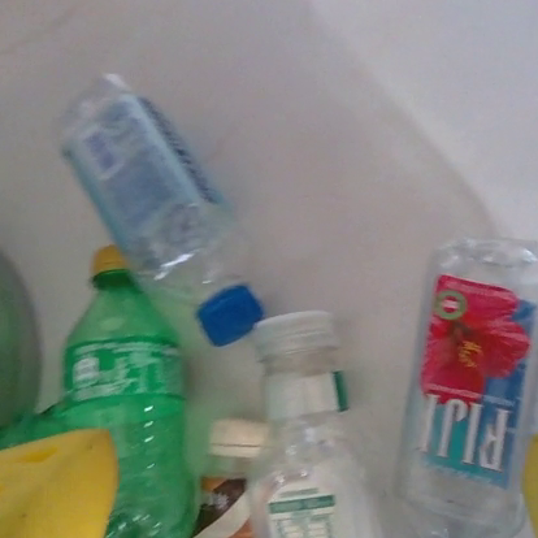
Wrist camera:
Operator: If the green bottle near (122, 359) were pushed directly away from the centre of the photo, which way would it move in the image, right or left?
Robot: Left
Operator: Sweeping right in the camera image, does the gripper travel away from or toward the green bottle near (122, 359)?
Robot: Away from
